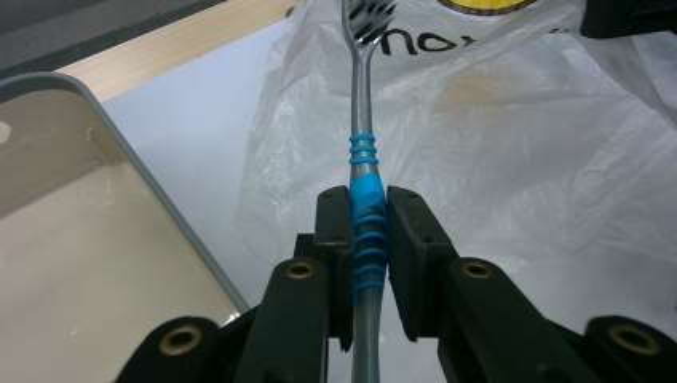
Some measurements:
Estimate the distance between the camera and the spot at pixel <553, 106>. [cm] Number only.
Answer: 32.3
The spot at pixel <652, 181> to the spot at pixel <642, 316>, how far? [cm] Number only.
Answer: 13.6
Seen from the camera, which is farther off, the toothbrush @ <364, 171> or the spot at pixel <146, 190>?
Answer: spot at pixel <146, 190>
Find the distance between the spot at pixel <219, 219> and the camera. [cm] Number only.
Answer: 27.7
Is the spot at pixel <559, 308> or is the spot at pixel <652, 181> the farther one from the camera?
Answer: spot at pixel <652, 181>
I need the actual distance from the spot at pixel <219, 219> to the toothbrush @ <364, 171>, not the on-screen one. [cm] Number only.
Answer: 19.4
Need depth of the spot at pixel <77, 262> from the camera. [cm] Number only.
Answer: 25.1
